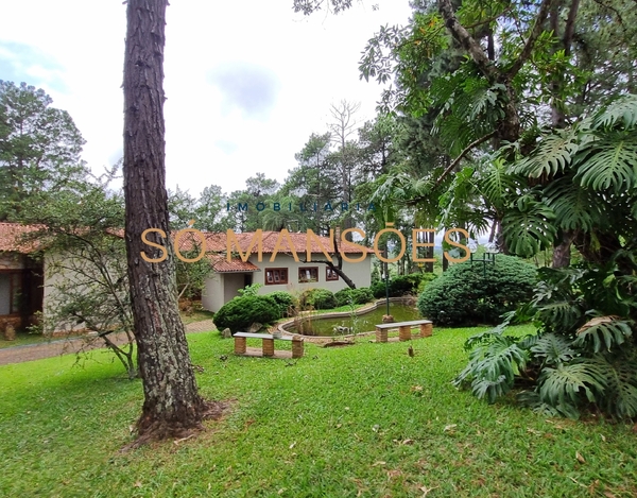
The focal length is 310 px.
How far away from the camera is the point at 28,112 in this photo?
15.8m

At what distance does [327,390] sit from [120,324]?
12.5ft

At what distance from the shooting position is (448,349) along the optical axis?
15.8 ft

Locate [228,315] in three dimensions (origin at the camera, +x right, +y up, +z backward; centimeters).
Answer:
(-240, -179, -836)

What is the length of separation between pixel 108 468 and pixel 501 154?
435 centimetres

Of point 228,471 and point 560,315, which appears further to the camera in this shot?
point 560,315

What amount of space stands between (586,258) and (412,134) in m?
10.8

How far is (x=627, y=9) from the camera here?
6.33 meters

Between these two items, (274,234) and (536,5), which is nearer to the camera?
(536,5)

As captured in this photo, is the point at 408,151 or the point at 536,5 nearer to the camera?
the point at 536,5

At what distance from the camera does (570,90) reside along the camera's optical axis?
4.09m

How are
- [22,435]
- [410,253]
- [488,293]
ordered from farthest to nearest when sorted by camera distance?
[410,253] > [488,293] > [22,435]

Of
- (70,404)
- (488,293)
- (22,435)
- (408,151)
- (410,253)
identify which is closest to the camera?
(22,435)

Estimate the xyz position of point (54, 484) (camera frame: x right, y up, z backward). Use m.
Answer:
(-1.99, -1.77, -2.35)

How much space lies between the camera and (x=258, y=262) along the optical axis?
14055mm

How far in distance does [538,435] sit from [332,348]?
4.17 m

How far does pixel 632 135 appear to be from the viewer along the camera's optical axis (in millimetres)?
2209

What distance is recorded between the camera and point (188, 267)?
21.1ft

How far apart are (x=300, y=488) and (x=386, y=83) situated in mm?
4993

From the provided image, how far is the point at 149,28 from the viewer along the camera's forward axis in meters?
3.08

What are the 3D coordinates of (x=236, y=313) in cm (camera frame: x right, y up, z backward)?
(-221, -174, -838)

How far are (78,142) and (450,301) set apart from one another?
2014cm

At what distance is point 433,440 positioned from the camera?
2.34 meters
